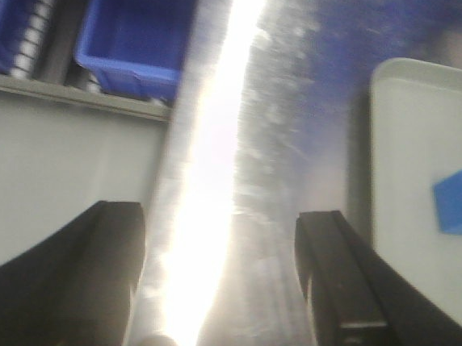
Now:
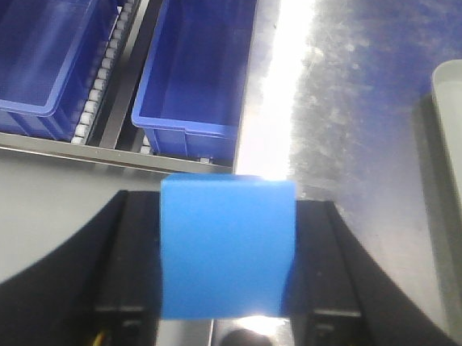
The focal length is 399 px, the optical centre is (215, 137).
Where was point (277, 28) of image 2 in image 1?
[225, 3]
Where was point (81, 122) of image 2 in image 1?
[22, 52]
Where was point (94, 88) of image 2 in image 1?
[37, 15]
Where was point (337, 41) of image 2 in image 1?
[286, 23]
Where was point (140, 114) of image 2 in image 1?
[86, 53]
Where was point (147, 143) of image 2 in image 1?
[94, 80]
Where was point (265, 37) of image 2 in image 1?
[210, 14]
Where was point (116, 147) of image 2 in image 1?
[61, 81]
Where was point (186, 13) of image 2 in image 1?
out of view
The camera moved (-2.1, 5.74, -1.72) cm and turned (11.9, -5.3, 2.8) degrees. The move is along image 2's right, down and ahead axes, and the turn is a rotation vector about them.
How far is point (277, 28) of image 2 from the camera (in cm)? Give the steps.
Same point in image 1: (225, 3)
Lens distortion: small
Without the rotation = (225, 3) rotated by (-11.9, 5.3, -2.8) degrees = (257, 89)
Disparity in y = 89 - 28 = 61 px
Pixels from centre = 89 - 137 = -48 px
Depth = (focal length * move down - pixels from centre * move ahead) / disparity = (399 * 5.74 - (-48) * (-1.72)) / 61 = (2290.26 - 82.56) / 61 = 2207.7 / 61 = 36.2 cm
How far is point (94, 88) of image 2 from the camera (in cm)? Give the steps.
Same point in image 1: (37, 15)
Lens distortion: small
Without the rotation = (37, 15) rotated by (-11.9, 5.3, -2.8) degrees = (82, 111)
Disparity in y = 111 - 88 = 23 px
Pixels from centre = 111 - 137 = -26 px
Depth = (focal length * move down - pixels from centre * move ahead) / disparity = (399 * 5.74 - (-26) * (-1.72)) / 23 = (2290.26 - 44.72) / 23 = 2245.54 / 23 = 97.6 cm
